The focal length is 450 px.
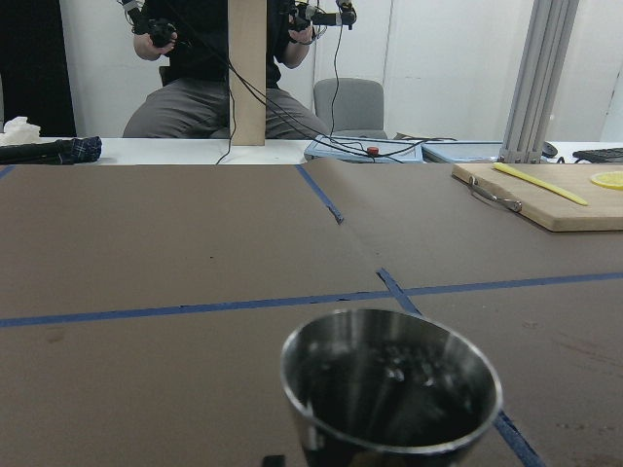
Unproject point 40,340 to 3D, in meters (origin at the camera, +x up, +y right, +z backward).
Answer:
(-0.066, -0.172, -0.286)

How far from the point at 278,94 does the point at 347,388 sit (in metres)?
1.499

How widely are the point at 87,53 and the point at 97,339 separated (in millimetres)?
2344

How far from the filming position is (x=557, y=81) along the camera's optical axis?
715 millimetres

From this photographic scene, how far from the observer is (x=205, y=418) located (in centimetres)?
23.5

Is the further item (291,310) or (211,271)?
(211,271)

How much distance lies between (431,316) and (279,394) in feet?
0.453

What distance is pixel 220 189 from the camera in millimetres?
583

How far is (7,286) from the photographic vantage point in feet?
1.121

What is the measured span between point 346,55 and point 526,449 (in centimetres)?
257.5

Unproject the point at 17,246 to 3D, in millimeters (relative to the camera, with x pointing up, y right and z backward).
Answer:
(-9, -264, -404)

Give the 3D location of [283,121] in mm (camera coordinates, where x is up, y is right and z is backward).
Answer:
(377, -93, -1483)

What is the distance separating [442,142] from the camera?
52.29 inches

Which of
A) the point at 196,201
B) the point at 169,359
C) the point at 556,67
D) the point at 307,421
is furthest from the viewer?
the point at 556,67

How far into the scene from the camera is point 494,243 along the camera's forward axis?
0.471 m

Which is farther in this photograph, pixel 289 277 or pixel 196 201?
pixel 196 201

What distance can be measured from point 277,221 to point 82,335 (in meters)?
0.244

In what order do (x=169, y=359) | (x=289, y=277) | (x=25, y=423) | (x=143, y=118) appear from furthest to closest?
1. (x=143, y=118)
2. (x=289, y=277)
3. (x=169, y=359)
4. (x=25, y=423)

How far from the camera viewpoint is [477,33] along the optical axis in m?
2.694

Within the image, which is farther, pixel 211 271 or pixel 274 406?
pixel 211 271

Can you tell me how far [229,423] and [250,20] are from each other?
115.0 centimetres

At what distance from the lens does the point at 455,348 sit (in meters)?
0.185

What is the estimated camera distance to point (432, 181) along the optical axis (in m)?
0.668
